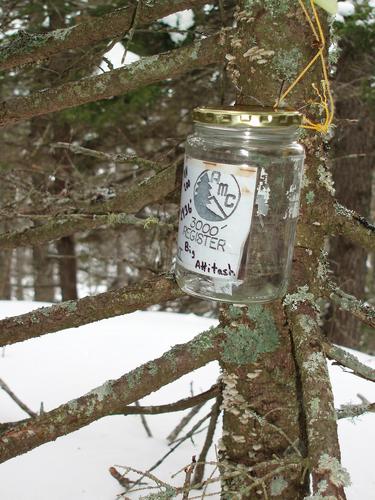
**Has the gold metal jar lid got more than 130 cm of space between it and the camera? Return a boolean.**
false

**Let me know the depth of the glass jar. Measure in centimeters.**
The glass jar is at a depth of 63.6 cm.

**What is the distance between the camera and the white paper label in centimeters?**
The camera is separated from the white paper label by 64.7 cm.

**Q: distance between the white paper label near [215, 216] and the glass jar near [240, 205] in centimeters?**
Taking depth into account, the white paper label near [215, 216] and the glass jar near [240, 205] are 2.2 cm apart.

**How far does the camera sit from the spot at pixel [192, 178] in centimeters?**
The z-distance from the camera to the spot at pixel [192, 178] is 65.8 cm.

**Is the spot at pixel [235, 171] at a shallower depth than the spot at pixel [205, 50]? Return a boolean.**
true

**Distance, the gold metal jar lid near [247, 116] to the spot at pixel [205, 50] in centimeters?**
The straight-line distance between the gold metal jar lid near [247, 116] and the spot at pixel [205, 50] is 14.7 cm.

